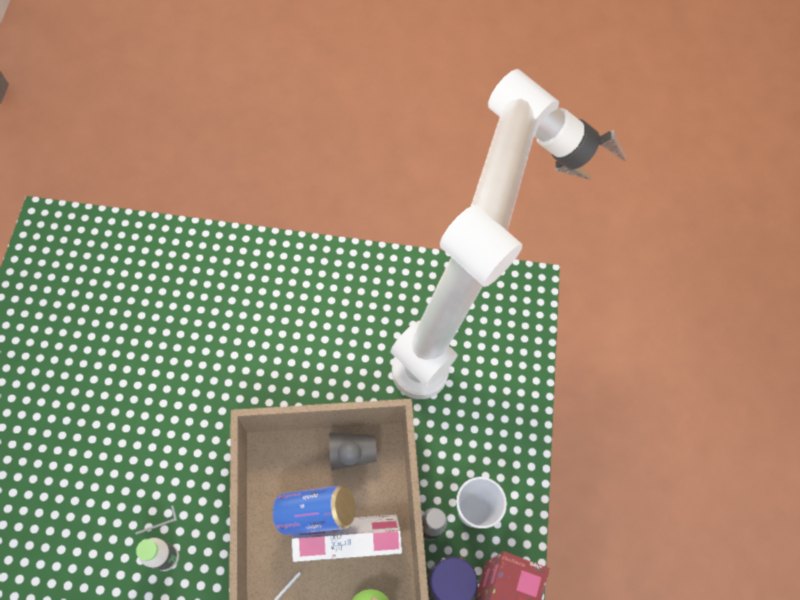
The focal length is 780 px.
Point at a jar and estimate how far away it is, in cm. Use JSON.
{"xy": [452, 580], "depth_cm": 120.2}
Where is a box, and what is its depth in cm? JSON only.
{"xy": [350, 540], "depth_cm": 124.2}
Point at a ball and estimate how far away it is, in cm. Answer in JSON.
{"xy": [349, 453], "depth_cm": 129.2}
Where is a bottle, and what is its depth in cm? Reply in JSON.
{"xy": [157, 554], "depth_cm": 120.8}
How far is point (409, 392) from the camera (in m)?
1.411
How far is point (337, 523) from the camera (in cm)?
119.7
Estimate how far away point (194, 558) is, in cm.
131.3
